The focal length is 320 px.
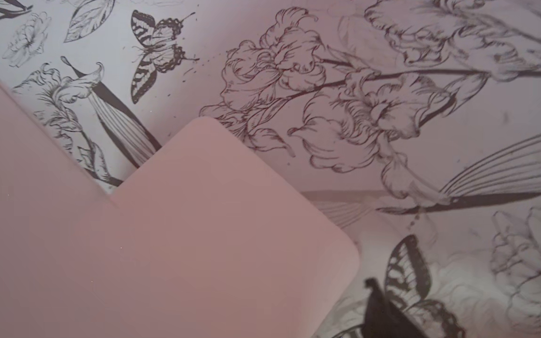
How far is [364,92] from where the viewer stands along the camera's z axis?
0.234m

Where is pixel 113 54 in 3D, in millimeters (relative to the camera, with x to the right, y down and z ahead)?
(-151, -103, 280)

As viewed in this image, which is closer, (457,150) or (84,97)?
(457,150)

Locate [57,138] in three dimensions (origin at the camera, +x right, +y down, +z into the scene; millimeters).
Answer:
(-194, -26, 266)

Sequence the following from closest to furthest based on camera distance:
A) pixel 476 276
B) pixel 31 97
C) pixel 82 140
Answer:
pixel 476 276 < pixel 82 140 < pixel 31 97

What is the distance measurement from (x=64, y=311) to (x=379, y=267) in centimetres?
18.2

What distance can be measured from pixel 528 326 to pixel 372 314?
0.075 meters

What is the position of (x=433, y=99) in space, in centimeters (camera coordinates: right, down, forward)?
(10.8, -4.5, 22.6)

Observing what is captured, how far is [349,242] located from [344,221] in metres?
0.012

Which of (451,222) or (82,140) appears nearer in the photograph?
(451,222)

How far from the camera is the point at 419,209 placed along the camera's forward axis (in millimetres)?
212

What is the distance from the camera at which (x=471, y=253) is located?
20.3cm

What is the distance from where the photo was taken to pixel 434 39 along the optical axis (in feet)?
0.775

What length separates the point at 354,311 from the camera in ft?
0.668

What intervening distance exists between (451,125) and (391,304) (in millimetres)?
111

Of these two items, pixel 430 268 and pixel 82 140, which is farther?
pixel 82 140

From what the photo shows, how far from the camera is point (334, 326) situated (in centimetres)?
20.4

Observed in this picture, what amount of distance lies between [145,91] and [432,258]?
239 mm

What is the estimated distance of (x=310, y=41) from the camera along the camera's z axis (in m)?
0.251

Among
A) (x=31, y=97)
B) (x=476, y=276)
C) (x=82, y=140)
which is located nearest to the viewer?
(x=476, y=276)

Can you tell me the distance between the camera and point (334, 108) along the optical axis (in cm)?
23.5

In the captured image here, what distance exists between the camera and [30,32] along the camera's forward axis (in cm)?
30.7

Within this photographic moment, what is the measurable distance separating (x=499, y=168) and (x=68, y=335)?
0.232 metres
